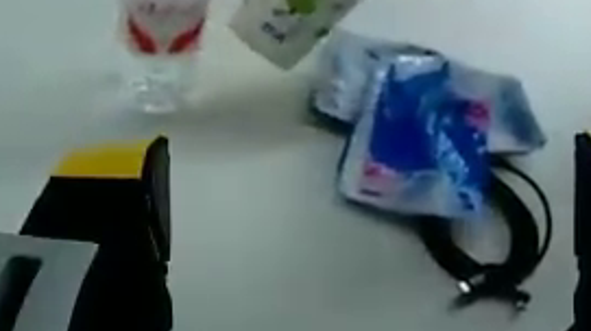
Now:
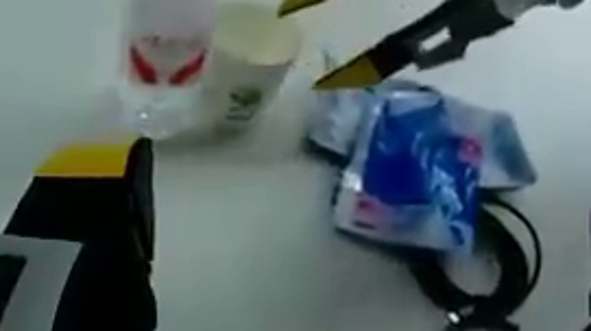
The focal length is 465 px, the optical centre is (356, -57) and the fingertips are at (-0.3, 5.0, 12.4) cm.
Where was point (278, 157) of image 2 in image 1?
[280, 125]
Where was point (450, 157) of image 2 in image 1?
[457, 122]
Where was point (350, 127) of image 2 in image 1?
[354, 93]
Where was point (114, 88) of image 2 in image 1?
[113, 61]
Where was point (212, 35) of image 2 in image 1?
[210, 2]
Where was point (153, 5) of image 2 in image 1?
out of view
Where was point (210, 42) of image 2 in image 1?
[208, 9]
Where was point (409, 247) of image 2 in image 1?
[418, 215]
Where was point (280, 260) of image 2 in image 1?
[286, 230]
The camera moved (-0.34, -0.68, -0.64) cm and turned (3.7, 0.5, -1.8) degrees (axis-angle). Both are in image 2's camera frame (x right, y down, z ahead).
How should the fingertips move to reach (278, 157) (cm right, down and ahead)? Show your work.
Same point in image 1: (280, 125)
Lens distortion: too large to triangulate
Depth by eye ≈ 32.1 cm
Right of the camera ≈ -6.0 cm
Down from the camera ≈ 16.2 cm
From the fingertips = (right, down, depth) - fingertips = (-6.0, 16.2, 32.1) - (-0.3, 5.0, 12.4) = (-5.7, 11.2, 19.7) cm
Would the fingertips close on that exact spot? no
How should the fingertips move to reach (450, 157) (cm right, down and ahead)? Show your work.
Same point in image 1: (457, 122)
Lens distortion: too large to triangulate
Depth by eye ≈ 34.5 cm
Right of the camera ≈ 7.6 cm
Down from the camera ≈ 17.5 cm
From the fingertips = (right, down, depth) - fingertips = (7.6, 17.5, 34.5) - (-0.3, 5.0, 12.4) = (7.9, 12.5, 22.1) cm
Would the fingertips close on that exact spot? no
